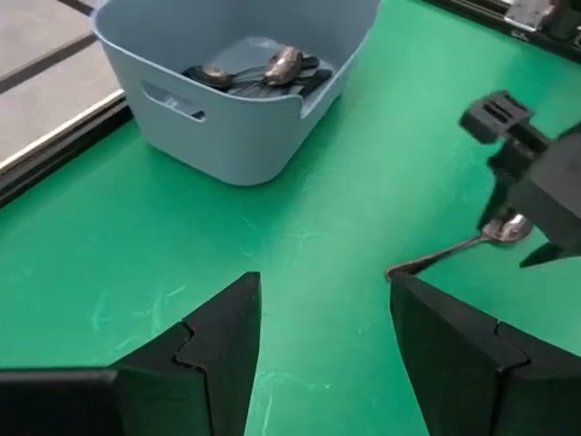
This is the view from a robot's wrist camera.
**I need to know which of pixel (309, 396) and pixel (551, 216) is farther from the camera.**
Pixel (309, 396)

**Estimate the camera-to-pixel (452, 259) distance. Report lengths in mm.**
About 354 millimetres

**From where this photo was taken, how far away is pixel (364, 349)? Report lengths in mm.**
About 295 millimetres

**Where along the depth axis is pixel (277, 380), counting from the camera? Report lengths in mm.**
About 273 millimetres

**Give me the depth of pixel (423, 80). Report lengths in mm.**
About 520 millimetres

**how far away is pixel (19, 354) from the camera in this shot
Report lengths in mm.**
About 262 millimetres

